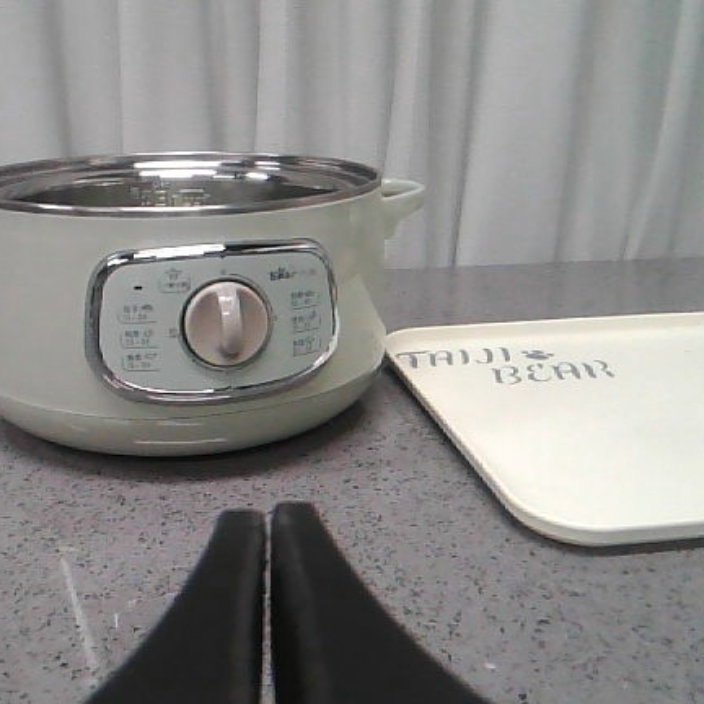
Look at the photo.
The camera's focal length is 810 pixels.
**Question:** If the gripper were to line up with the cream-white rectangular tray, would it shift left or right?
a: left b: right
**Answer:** b

